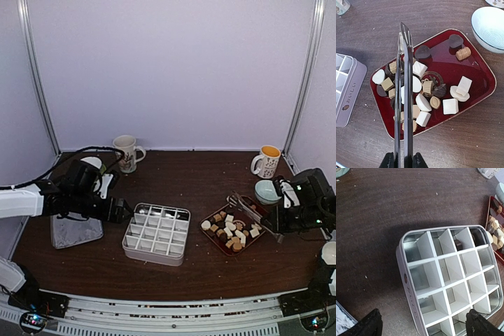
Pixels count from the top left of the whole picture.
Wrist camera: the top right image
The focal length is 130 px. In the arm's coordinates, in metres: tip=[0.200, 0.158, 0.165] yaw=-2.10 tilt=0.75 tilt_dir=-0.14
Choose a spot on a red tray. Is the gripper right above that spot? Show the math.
Red tray: pixel (445, 60)
Spot straight below the gripper: (403, 157)
Gap right in the image ≈ 0.042 m
Gap up in the image ≈ 0.154 m
Image right, in the arm's axes = (cos(yaw), sin(yaw)) = (cos(-2.10), sin(-2.10)) = (-0.505, -0.863)
Image up, in the arm's axes = (-sin(yaw), cos(yaw)) = (0.863, -0.505)
Move = gap right · image right + gap up · image up = 0.042 · (-0.505, -0.863) + 0.154 · (0.863, -0.505) = (0.112, -0.114) m
Goal = tip + move = (0.200, 0.158) + (0.112, -0.114) = (0.312, 0.044) m
Length of the move = √(0.112² + (-0.114)²) = 0.160 m
Lined up (within 0.02 m)? 0.160 ≥ 0.02, so no
